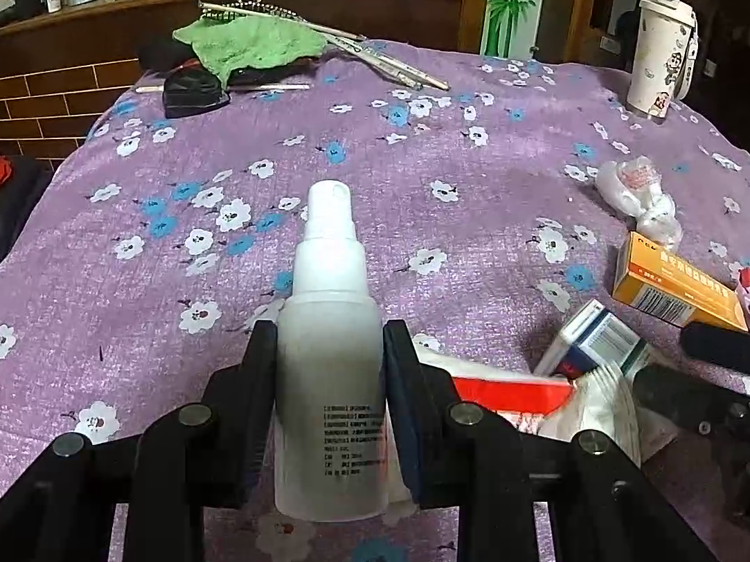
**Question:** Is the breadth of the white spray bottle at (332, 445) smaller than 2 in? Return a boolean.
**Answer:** True

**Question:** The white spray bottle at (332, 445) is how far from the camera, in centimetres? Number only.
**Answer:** 9.2

